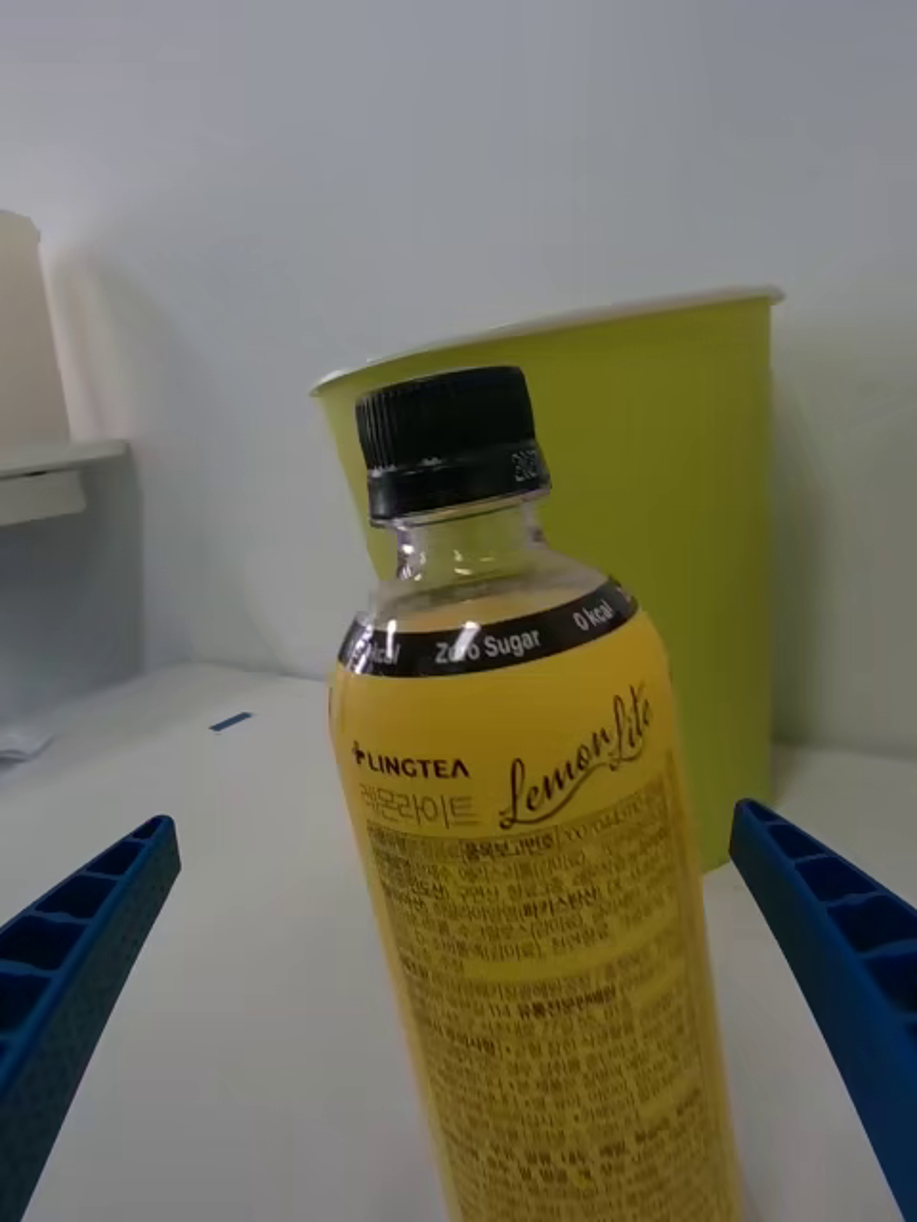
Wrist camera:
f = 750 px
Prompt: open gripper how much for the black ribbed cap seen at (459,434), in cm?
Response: 2.8 centimeters.

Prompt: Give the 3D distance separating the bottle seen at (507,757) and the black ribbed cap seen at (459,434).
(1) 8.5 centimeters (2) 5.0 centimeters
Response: (2) 5.0 centimeters

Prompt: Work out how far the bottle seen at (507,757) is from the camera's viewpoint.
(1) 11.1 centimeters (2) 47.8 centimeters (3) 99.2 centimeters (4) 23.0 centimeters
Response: (1) 11.1 centimeters

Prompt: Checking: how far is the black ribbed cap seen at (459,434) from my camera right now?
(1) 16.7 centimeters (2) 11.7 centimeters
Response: (2) 11.7 centimeters

